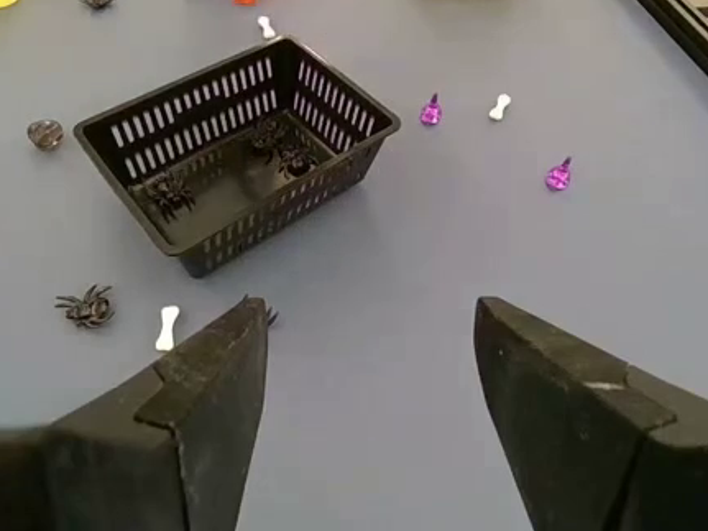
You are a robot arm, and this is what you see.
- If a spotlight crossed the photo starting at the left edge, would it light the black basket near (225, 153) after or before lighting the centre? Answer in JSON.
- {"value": "before"}
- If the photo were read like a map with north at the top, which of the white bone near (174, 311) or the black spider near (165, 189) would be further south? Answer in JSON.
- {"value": "the white bone"}
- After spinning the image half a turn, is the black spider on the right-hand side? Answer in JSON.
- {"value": "yes"}
